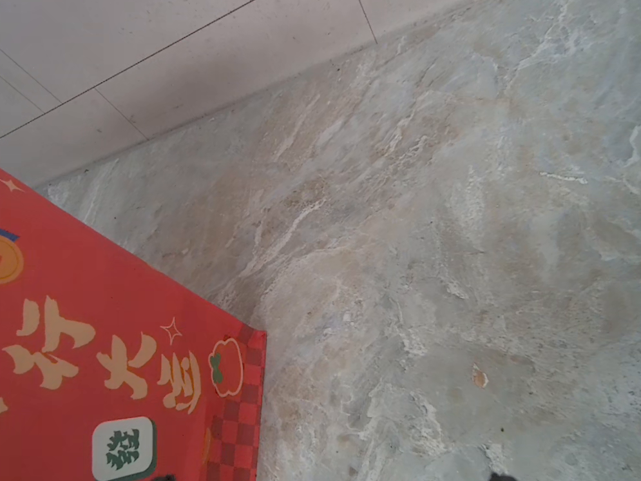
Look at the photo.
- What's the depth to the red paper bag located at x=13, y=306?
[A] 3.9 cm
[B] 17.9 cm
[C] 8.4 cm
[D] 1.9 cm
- [B]
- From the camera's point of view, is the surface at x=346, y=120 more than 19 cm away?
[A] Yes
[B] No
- [A]
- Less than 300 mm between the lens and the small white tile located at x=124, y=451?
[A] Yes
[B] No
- [A]
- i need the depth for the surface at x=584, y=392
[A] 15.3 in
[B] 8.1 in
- [B]
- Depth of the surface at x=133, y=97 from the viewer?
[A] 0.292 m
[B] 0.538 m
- [B]
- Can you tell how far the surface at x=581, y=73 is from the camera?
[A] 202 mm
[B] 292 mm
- [B]
